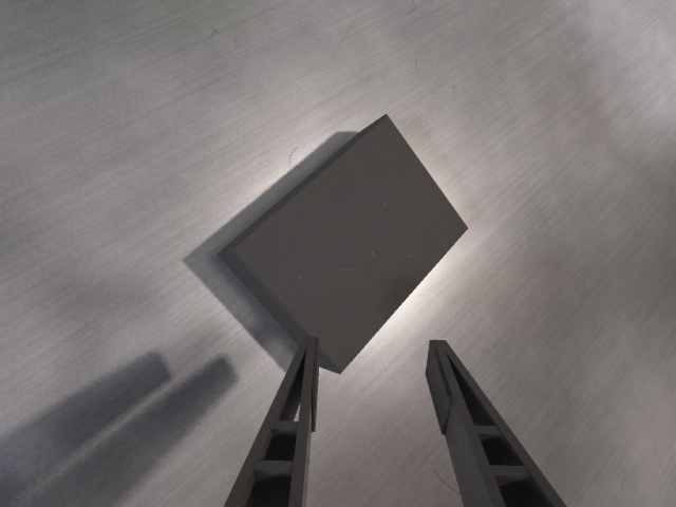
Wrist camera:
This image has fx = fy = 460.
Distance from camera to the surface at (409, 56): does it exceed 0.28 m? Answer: No
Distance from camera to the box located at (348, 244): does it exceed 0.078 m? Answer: Yes
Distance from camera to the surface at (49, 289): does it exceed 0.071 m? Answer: Yes
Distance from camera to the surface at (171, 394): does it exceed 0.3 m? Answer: No
